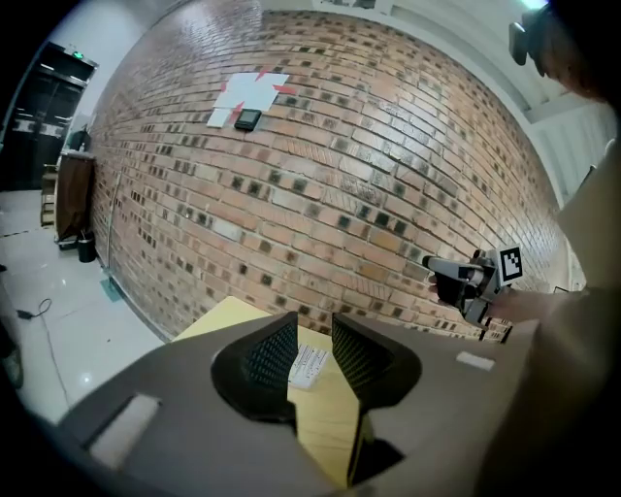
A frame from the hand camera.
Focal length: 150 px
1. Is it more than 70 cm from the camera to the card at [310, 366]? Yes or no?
no
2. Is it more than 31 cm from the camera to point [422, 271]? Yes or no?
yes
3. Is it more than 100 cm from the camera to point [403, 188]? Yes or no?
no
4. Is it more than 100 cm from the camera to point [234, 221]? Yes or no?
no
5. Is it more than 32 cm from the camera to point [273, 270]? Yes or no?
yes
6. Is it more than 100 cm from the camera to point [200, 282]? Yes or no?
no
